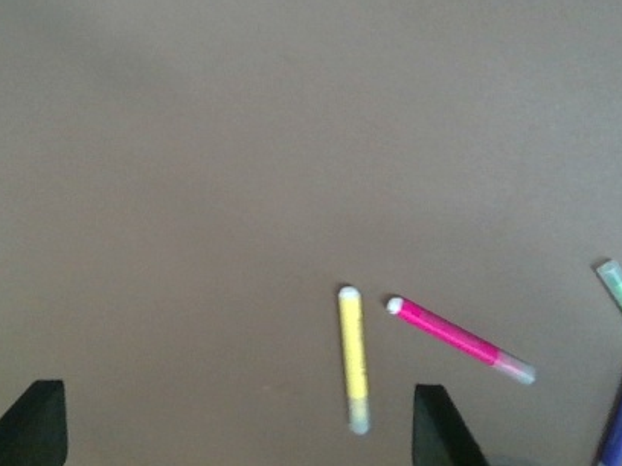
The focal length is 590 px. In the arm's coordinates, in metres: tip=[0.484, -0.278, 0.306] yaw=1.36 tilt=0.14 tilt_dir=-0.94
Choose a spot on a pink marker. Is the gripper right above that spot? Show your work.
Pink marker: pixel (413, 314)
Going straight down, the gripper lands at: (300, 200)
Offset right in the picture: about 0.090 m
Offset up in the picture: about -0.093 m
Picture right, in the arm's axes = (cos(yaw), sin(yaw)) = (cos(1.36), sin(1.36)) = (0.209, 0.978)
Picture up, in the arm's axes = (-sin(yaw), cos(yaw)) = (-0.978, 0.209)
Move = offset right * picture right + offset up * picture up = 0.090 * (0.209, 0.978) + (-0.093) * (-0.978, 0.209) = (0.110, 0.069) m
New position = tip + move = (0.484, -0.278) + (0.110, 0.069) = (0.594, -0.209) m
Distance to move = sqrt(0.110^2 + 0.069^2) = 0.130 m
Lined up (within 0.02 m)? 0.130 >= 0.02, so no
